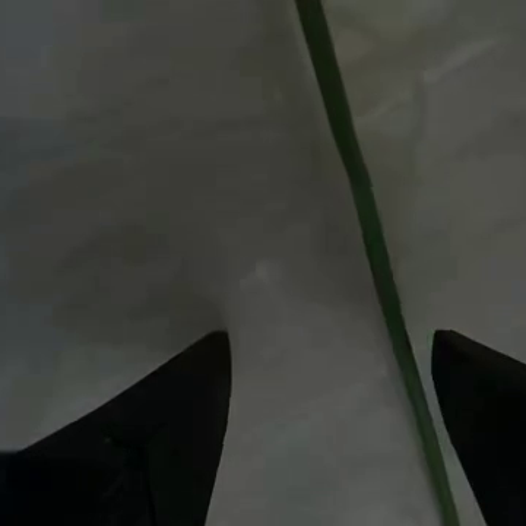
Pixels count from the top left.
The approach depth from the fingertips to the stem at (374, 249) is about 1.0 centimeters.
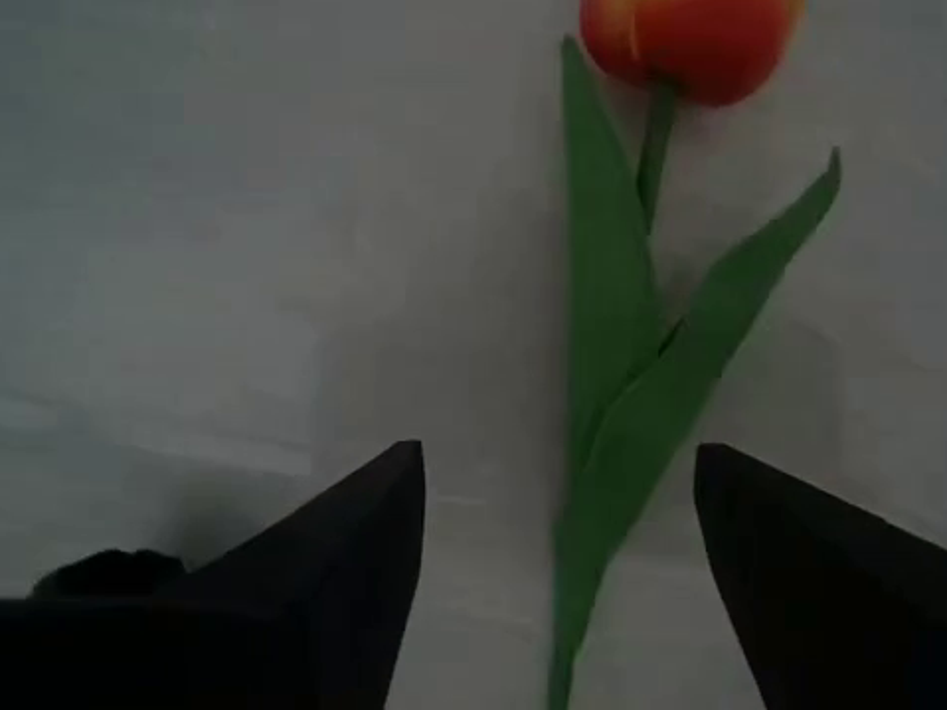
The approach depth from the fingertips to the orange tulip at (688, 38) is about 1.6 centimeters.
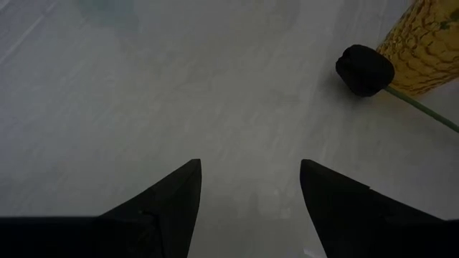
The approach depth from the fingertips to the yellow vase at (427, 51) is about 7.8 centimeters.
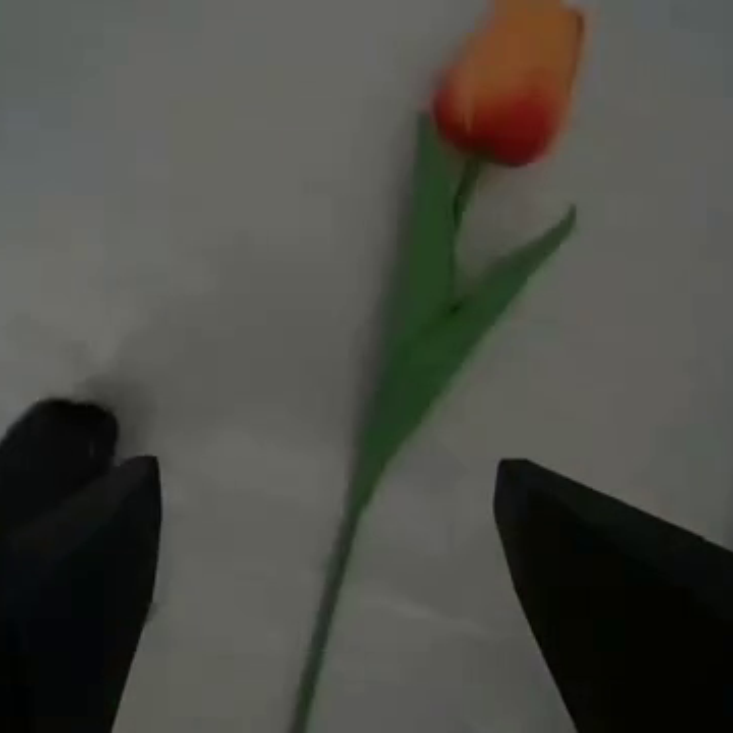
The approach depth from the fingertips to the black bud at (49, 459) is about 6.2 centimeters.
